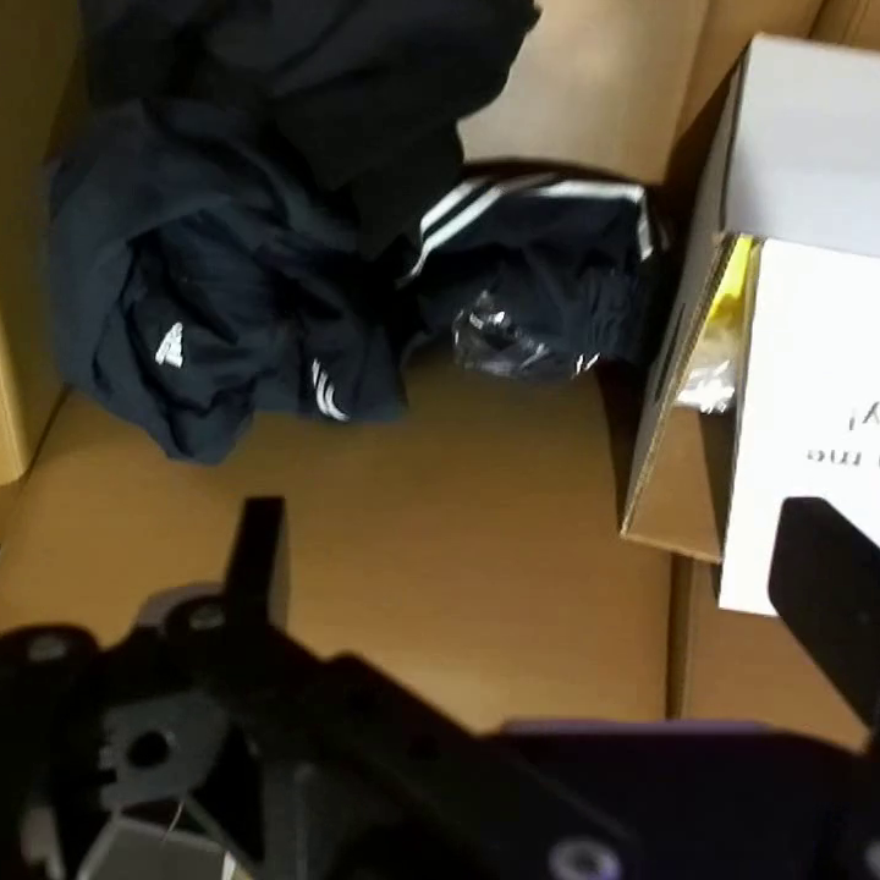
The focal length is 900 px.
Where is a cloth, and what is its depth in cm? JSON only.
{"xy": [213, 285], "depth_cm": 63.7}
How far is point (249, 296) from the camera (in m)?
0.639
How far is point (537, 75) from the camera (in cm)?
74.0
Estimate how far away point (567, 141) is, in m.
0.771
